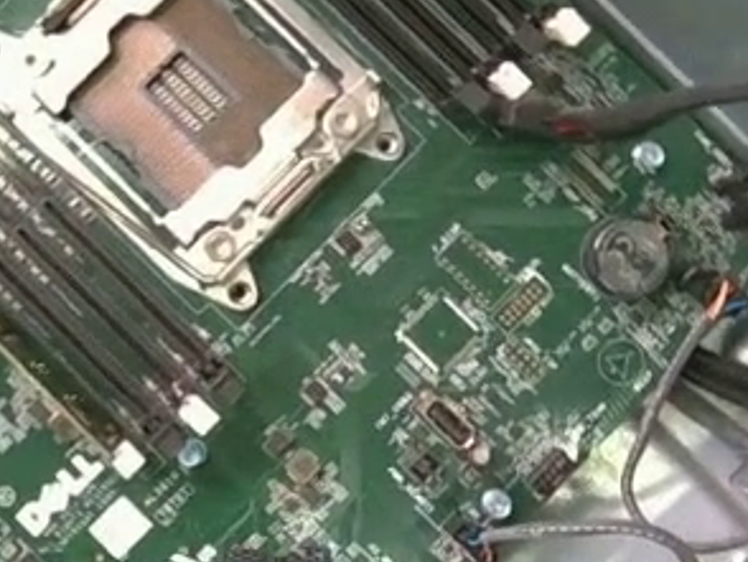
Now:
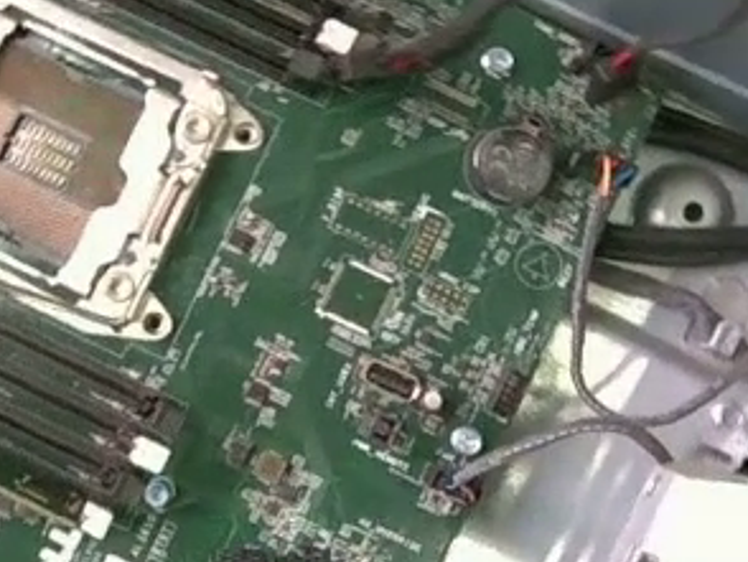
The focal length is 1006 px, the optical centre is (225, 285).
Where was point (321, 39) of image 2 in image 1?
[494, 78]
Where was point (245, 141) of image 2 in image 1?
[384, 150]
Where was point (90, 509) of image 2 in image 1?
[125, 448]
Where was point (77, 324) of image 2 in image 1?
[166, 268]
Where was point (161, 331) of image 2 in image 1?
[244, 303]
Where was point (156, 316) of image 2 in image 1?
[244, 287]
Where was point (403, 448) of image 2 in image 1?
[434, 491]
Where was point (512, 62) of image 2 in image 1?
[662, 161]
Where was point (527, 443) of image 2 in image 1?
[555, 526]
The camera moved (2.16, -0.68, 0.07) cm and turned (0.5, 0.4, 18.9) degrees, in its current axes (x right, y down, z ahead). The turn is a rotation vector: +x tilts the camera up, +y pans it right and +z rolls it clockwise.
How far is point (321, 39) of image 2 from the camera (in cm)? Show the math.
Same point in image 1: (494, 78)
Lens distortion: small
Corrected for the turn = (494, 78) rotated by (-0.5, -0.4, -18.9) degrees = (406, 13)
Parallax in x = 406 - 321 = 85 px
Pixels from centre = 406 - 225 = 181 px
Depth = (focal length * move right - pixels from centre * move ahead) / parallax = (1006 * 2.16 - 181 * 0.07) / 85 = (2172.96 - 12.67) / 85 = 2160.29 / 85 = 25.4 cm
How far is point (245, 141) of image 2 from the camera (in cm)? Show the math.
Same point in image 1: (384, 150)
Lens distortion: small
Corrected for the turn = (384, 150) rotated by (-0.5, -0.4, -18.9) degrees = (326, 116)
Parallax in x = 326 - 245 = 81 px
Pixels from centre = 326 - 225 = 101 px
Depth = (focal length * move right - pixels from centre * move ahead) / parallax = (1006 * 2.16 - 101 * 0.07) / 81 = (2172.96 - 7.07) / 81 = 2165.89 / 81 = 26.7 cm
